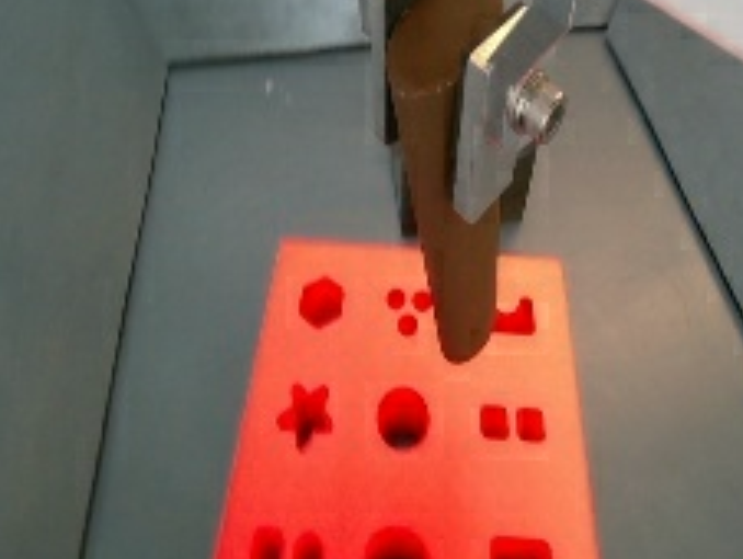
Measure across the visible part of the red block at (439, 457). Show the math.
True span ≈ 22.7 cm
Opposite edges: (238, 457), (583, 457)
Span in the image = 583 − 238 = 345 px
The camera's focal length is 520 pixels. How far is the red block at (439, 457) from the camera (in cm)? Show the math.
Depth = focal length × true span / span in the image = 520 × 22.7 / 345 = 34.2 cm
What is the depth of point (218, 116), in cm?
57.2
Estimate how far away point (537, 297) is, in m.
0.401
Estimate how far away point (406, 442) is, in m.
0.384
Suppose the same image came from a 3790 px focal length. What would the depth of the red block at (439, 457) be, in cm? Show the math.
Depth = focal length × true span / span in the image = 3790 × 22.7 / 345 = 249.4 cm
